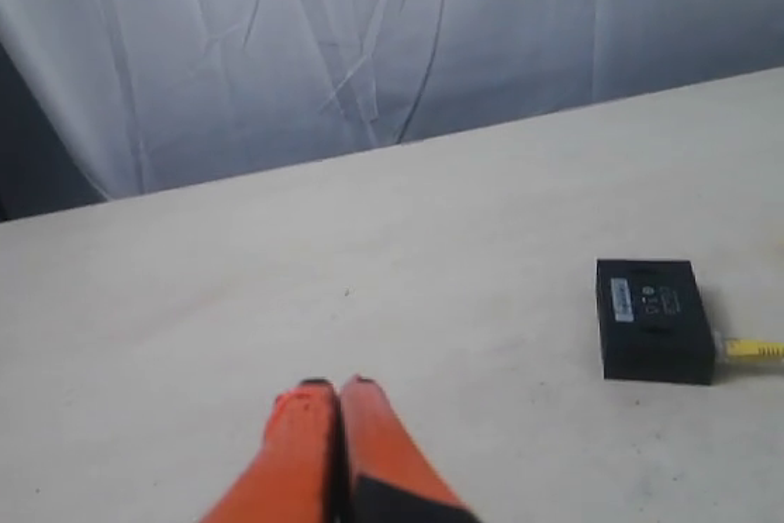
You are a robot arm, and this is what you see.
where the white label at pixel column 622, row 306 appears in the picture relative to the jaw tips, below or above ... Above.
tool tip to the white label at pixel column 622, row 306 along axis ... 10.3 in.
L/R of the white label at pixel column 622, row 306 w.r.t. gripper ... Right.
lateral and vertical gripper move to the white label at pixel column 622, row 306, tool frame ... 6.5 in right / 4.0 in down.
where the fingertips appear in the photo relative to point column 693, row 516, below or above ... Above.
